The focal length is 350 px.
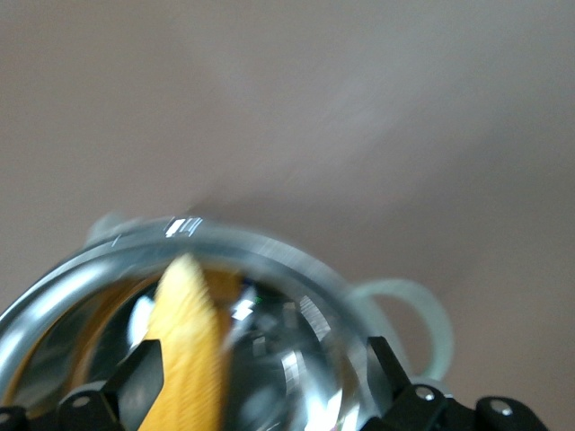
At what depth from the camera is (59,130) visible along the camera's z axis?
0.30 metres

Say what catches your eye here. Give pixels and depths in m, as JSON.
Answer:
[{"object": "corn", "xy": [185, 351], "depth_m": 0.195}]

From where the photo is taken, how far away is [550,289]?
31.3 centimetres

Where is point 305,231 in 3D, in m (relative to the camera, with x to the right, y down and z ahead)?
(0.013, 0.012, 0.304)

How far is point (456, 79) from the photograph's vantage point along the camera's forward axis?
12.61 inches

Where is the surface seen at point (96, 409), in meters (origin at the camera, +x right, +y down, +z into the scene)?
(-0.055, 0.055, 0.099)

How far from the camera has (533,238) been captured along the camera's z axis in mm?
315

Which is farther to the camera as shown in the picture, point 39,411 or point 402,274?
point 402,274

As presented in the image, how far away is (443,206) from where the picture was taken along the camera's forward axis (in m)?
0.31

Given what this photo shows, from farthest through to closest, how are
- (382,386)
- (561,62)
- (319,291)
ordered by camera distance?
1. (561,62)
2. (319,291)
3. (382,386)

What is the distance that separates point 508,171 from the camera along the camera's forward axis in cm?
31.8

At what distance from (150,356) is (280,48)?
27.7cm

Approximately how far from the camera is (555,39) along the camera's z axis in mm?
329

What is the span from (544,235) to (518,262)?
1.38 inches

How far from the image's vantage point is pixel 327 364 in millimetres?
238

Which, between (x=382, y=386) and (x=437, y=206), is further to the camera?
(x=437, y=206)

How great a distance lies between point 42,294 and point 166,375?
0.08m

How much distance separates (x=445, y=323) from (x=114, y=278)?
0.27 m
